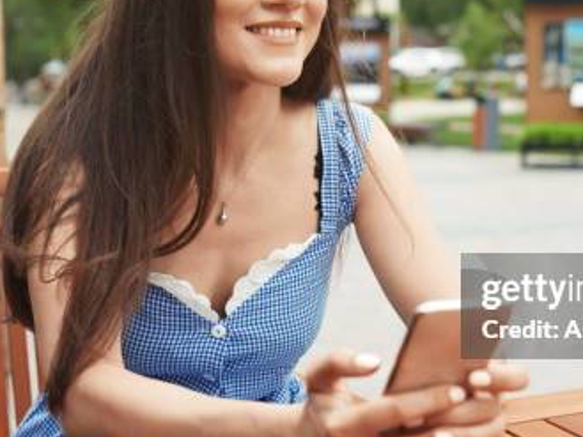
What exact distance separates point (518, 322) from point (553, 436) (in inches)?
13.0

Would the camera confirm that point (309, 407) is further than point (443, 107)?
No

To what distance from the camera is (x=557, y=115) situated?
15420 mm

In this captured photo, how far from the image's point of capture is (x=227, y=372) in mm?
1638

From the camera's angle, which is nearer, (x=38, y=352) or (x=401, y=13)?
(x=38, y=352)

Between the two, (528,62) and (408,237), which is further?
(528,62)

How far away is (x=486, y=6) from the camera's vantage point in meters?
22.3

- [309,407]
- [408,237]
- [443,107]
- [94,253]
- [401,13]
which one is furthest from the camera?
[401,13]

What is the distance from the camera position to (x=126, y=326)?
5.06 ft

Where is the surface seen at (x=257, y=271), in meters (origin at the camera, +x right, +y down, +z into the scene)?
(-0.05, 0.08, 1.64)

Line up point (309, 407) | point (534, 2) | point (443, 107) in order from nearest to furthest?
1. point (309, 407)
2. point (534, 2)
3. point (443, 107)

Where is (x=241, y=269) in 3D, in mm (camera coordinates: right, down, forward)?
(-78, 81, 1661)

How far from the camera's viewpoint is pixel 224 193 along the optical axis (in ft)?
5.42

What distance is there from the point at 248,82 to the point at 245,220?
22cm

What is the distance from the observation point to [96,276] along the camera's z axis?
1.42m

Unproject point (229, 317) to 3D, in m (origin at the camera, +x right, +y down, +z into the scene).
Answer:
(-0.09, 0.15, 1.61)

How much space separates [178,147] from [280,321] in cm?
32

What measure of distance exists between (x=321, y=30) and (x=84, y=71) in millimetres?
402

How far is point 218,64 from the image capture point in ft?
5.09

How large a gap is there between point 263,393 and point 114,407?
1.32ft

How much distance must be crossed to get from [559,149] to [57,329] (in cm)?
1330

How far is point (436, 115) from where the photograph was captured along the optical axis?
88.3 ft

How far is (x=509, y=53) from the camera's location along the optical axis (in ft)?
166
